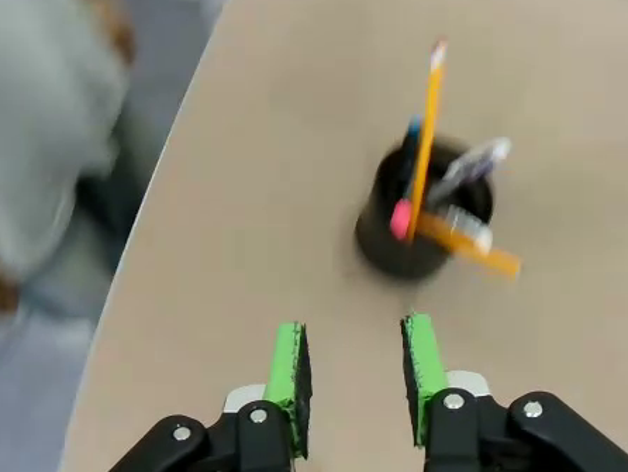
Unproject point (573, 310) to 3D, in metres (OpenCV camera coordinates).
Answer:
(0.227, 0.068, 0.406)

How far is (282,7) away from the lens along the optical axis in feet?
1.610

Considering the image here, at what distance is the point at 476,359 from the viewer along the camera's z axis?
1.273ft

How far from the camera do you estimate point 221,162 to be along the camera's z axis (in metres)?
0.426

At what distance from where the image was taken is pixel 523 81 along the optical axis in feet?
1.588

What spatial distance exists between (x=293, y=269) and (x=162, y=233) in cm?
11.0

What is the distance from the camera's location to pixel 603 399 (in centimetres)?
38.2

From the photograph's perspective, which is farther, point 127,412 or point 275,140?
point 275,140

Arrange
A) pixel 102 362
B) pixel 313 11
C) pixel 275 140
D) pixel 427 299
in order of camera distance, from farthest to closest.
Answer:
1. pixel 313 11
2. pixel 275 140
3. pixel 427 299
4. pixel 102 362

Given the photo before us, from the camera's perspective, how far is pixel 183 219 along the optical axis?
40.7 centimetres

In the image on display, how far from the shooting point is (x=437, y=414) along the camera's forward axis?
0.344 feet

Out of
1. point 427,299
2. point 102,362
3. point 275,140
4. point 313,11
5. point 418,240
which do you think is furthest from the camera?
point 313,11

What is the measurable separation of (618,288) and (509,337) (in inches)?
5.09

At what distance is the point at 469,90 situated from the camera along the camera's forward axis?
473mm

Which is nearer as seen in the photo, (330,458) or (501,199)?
(330,458)

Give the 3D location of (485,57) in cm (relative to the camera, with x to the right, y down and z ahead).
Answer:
(17.8, -18.6, 49.0)

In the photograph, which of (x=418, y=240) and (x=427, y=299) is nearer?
(x=418, y=240)

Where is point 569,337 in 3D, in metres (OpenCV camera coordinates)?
(0.220, 0.090, 0.398)

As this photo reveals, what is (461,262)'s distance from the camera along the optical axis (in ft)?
1.355

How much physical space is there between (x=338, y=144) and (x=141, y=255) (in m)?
0.192

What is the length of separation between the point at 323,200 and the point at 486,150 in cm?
14.9

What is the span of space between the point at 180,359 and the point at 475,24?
0.447 m

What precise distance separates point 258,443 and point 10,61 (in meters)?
0.393
